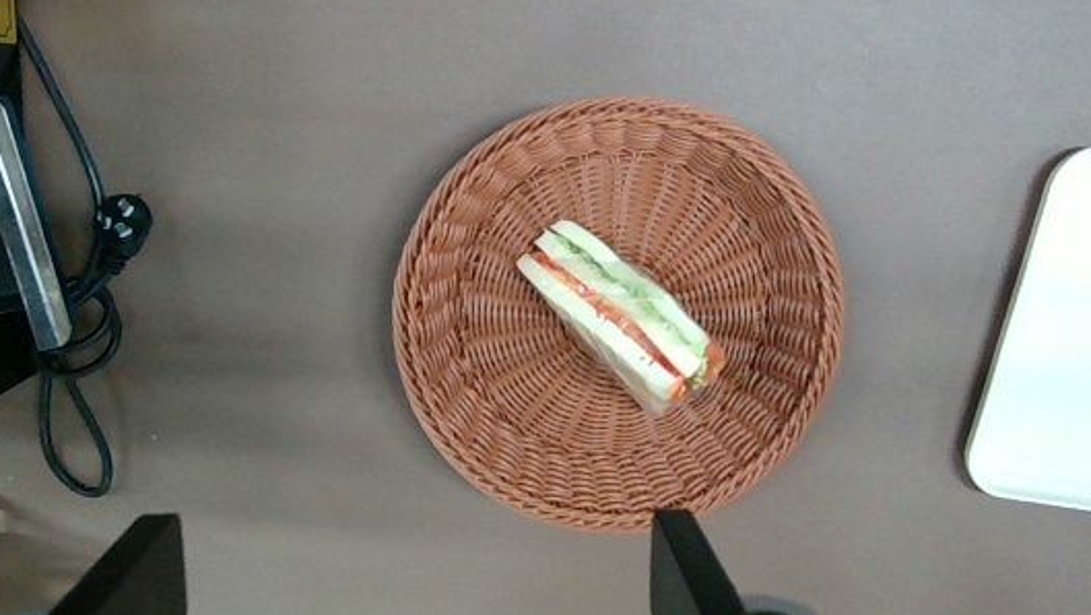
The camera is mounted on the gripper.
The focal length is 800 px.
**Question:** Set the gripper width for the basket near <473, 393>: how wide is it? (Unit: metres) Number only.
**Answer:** 0.293

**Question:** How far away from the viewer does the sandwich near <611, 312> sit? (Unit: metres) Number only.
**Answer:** 0.500

